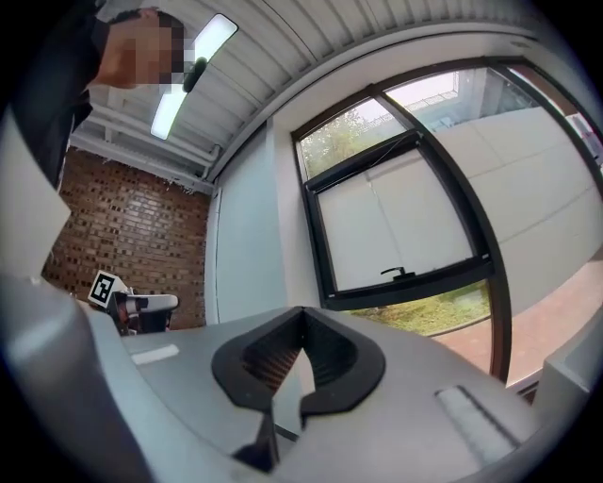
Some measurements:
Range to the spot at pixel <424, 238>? 62.3 cm.
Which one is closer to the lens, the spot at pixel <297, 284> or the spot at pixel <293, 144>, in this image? The spot at pixel <297, 284>.
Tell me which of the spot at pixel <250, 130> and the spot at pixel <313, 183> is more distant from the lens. The spot at pixel <250, 130>.
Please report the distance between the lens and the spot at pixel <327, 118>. 117.7 cm.
